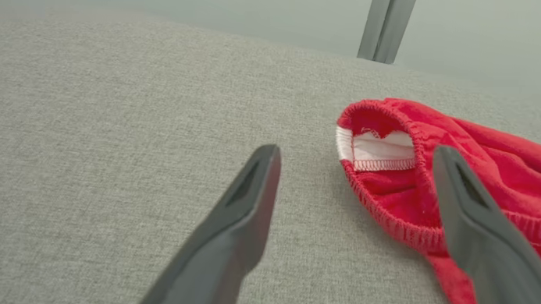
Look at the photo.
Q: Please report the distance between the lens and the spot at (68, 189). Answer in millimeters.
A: 225 mm.
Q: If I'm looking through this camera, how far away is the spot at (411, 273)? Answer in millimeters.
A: 200 mm.
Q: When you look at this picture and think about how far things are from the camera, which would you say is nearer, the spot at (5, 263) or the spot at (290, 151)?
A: The spot at (5, 263).
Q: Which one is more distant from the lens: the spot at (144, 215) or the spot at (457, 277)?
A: The spot at (144, 215).
